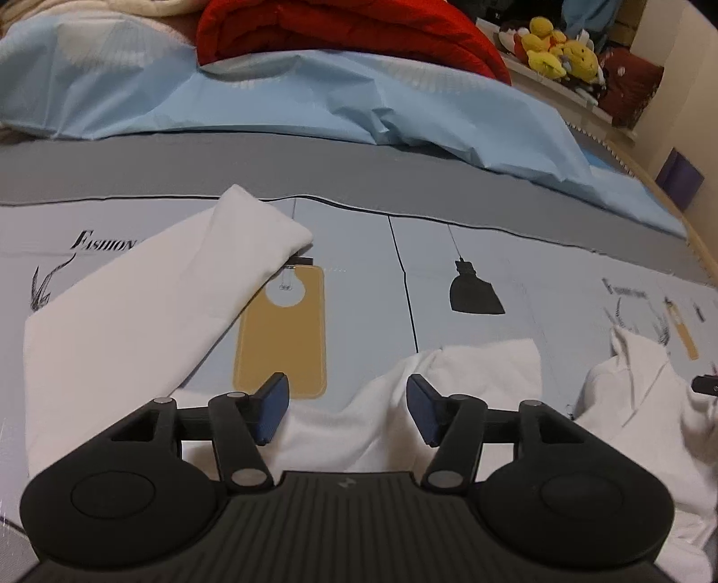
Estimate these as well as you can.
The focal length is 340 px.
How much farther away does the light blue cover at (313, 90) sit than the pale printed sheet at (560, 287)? ~9.9 cm
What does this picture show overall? A black gripper is held over white cloths spread on a grey printed sheet, with blue and red bedding behind them.
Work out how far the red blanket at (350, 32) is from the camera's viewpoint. ~37.7 cm
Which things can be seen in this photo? White cloths, a printed sheet, a light blue cover, a bundled red blanket, yellow plush toys and a black gripper are in view.
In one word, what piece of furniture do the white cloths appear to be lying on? Bed
